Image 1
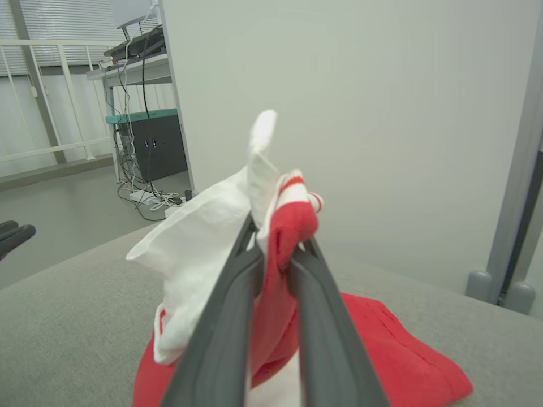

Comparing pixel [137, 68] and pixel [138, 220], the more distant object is pixel [138, 220].
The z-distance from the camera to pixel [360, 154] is sixty-two centimetres.
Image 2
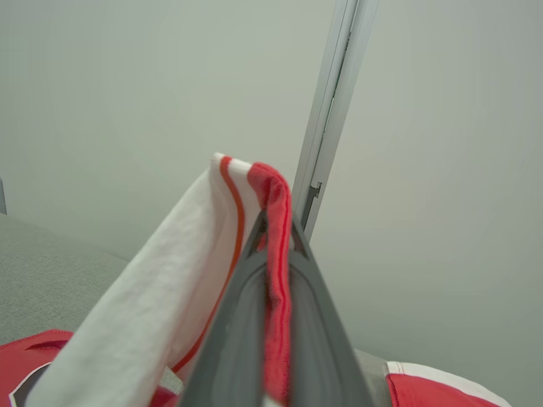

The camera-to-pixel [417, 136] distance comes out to forty-nine centimetres.
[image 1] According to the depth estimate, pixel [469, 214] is fifty-one centimetres from the camera.
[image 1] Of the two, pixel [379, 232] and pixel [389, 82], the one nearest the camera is pixel [389, 82].
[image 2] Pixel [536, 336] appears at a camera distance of fifty-one centimetres.
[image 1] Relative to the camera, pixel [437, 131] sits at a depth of fifty centimetres.
